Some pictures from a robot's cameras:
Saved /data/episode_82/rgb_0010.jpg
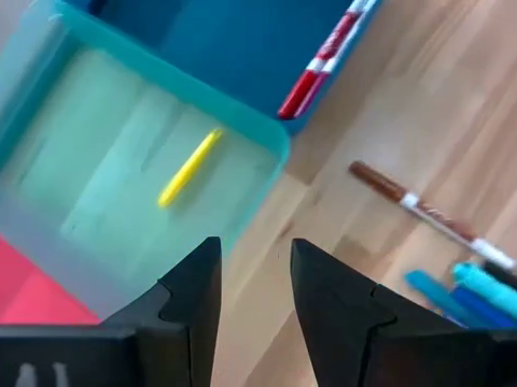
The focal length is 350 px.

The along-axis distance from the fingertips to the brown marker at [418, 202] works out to 6.3 inches.
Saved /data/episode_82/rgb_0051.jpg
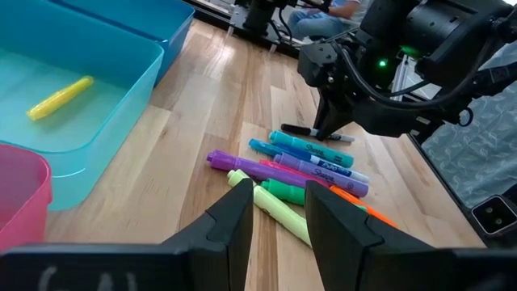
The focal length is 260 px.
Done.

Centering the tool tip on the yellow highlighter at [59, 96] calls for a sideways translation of 7.9 inches left.
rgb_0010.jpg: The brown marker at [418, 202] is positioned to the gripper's right.
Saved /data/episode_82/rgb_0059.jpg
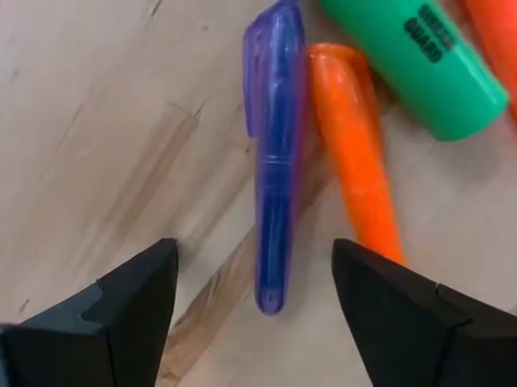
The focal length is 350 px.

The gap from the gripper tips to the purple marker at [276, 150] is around 1.5 inches.
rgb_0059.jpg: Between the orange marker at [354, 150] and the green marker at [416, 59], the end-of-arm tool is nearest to the orange marker.
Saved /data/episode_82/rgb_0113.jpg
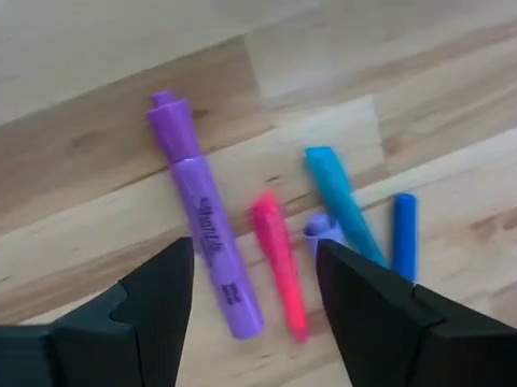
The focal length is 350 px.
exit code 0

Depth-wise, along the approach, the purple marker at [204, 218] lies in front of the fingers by 1.8 inches.
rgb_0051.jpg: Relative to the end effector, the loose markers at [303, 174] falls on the right.
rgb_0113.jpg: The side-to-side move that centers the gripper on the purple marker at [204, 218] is 0.8 inches left.
